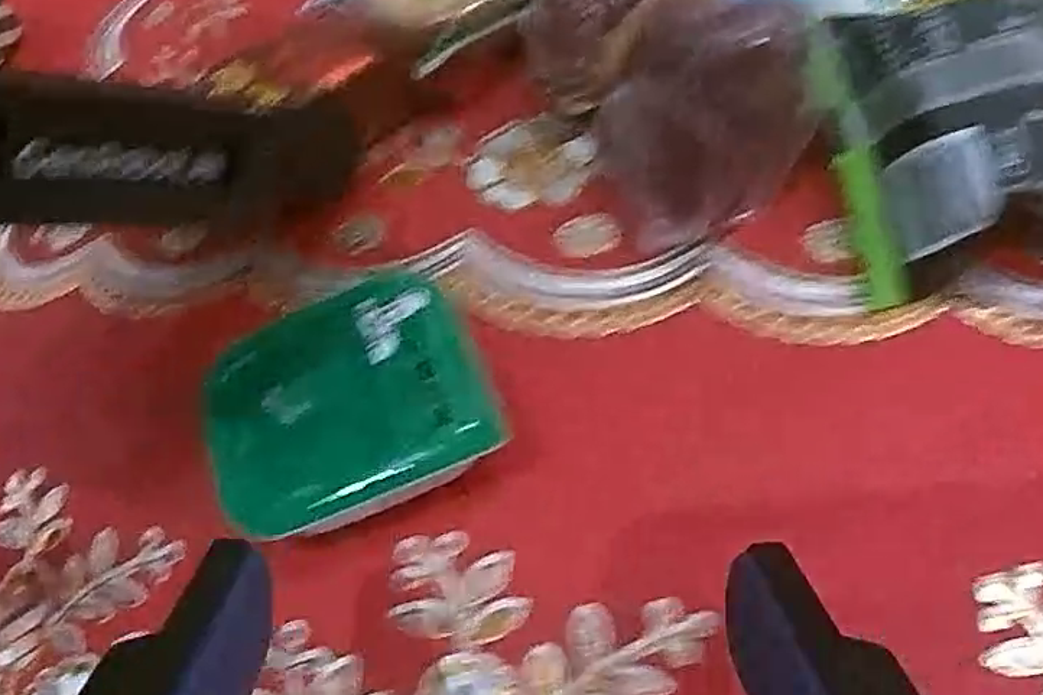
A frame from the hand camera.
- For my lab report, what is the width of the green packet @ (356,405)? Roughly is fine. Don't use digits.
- five centimetres
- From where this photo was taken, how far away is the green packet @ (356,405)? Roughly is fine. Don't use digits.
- sixteen centimetres
